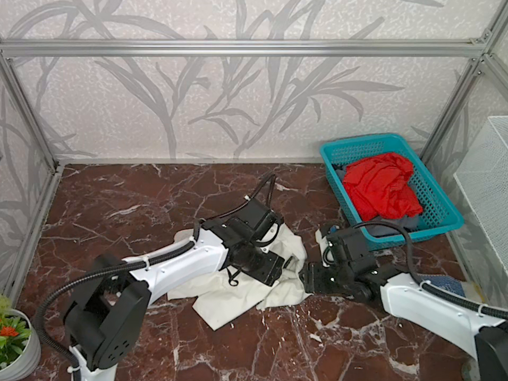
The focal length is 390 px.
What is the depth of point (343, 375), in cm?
83.2
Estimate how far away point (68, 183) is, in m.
1.190
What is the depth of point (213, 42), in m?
0.975
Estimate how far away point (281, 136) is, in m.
1.227
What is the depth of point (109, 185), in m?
1.181
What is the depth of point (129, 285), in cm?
49.1
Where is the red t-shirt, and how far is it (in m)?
(377, 187), 1.031 m
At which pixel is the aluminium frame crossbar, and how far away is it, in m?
(446, 48), 0.974 m
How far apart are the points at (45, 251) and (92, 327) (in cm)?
61.8
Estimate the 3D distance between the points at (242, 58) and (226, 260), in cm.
59.9
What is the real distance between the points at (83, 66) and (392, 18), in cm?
78.6
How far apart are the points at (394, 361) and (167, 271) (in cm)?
60.4
